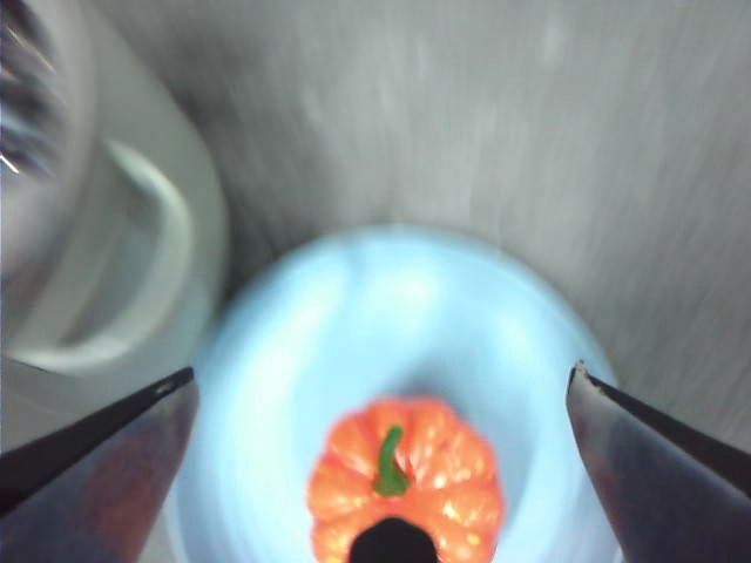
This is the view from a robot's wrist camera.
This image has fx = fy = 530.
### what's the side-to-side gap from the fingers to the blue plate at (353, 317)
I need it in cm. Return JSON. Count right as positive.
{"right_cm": -1.6}

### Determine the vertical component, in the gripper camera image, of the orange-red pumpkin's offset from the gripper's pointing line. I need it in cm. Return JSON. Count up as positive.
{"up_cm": -6.7}

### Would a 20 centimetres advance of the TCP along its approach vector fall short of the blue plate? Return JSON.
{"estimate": false}

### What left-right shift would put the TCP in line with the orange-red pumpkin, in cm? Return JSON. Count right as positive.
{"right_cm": 0.7}

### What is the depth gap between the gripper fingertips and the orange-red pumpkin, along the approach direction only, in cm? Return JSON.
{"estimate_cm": 4.0}

